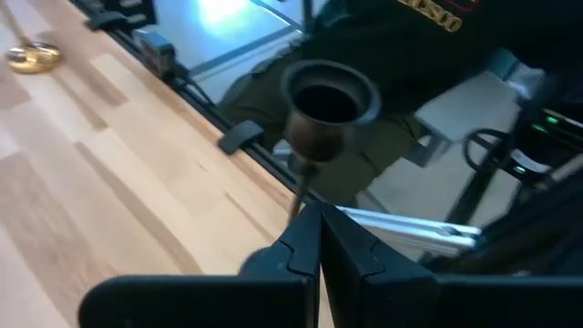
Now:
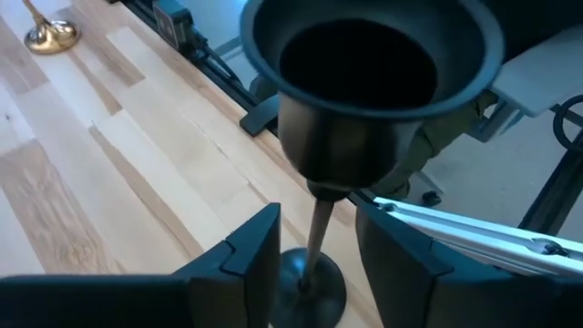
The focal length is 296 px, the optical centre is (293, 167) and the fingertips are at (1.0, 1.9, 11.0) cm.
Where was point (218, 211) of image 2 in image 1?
[199, 218]
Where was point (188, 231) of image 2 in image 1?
[172, 235]
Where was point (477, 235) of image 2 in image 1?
[404, 227]
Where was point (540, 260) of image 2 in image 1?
[444, 240]
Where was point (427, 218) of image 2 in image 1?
[369, 218]
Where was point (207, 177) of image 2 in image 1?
[189, 189]
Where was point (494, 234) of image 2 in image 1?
[416, 226]
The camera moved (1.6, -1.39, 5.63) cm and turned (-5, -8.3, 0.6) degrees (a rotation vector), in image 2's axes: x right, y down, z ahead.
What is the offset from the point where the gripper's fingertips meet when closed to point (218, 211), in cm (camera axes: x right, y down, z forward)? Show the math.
In image 1: (199, 218)
Lens distortion: small
With the camera's turn undone = (199, 218) rotated by (5, 8.3, -0.6) degrees = (246, 191)
Disparity in x = 246 - 218 = 28 px
Pixels from centre = 246 - 293 = -47 px
Depth = (focal length * move right - pixels from centre * move ahead) / disparity = (296 * 1.6 - (-47) * 5.63) / 28 = (473.6 - (-264.61)) / 28 = 738.21 / 28 = 26.4 cm
Right of the camera = (x - centre x) * depth / focal length = (218 - 293) * 26.4 / 296 = -6.7 cm
Down from the camera = (y - centre y) * depth / focal length = (211 - 167) * 26.4 / 296 = 3.9 cm
Offset = (right, down, depth) - fingertips = (-6.7, 3.9, 26.4) - (1.0, 1.9, 11.0) = (-7.7, 2.0, 15.4) cm
Between the fingers? no
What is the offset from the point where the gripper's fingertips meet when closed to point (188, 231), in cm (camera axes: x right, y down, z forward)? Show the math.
In image 1: (172, 235)
Lens distortion: small
With the camera's turn undone = (172, 235) rotated by (5, 8.3, -0.6) degrees = (222, 207)
Disparity in x = 222 - 188 = 34 px
Pixels from centre = 222 - 293 = -71 px
Depth = (focal length * move right - pixels from centre * move ahead) / disparity = (296 * 1.6 - (-71) * 5.63) / 34 = (473.6 - (-399.73)) / 34 = 873.33 / 34 = 25.7 cm
Right of the camera = (x - centre x) * depth / focal length = (188 - 293) * 25.7 / 296 = -9.1 cm
Down from the camera = (y - centre y) * depth / focal length = (231 - 167) * 25.7 / 296 = 5.6 cm
Offset = (right, down, depth) - fingertips = (-9.1, 5.6, 25.7) - (1.0, 1.9, 11.0) = (-10.1, 3.7, 14.7) cm
Between the fingers? no
